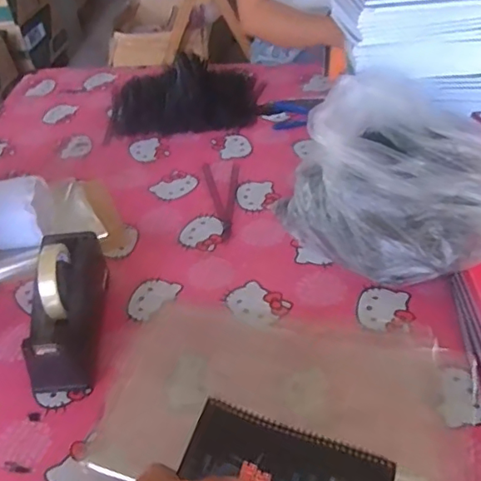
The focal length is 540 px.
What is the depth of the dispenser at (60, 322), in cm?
70.0
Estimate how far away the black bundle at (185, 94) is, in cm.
112.7
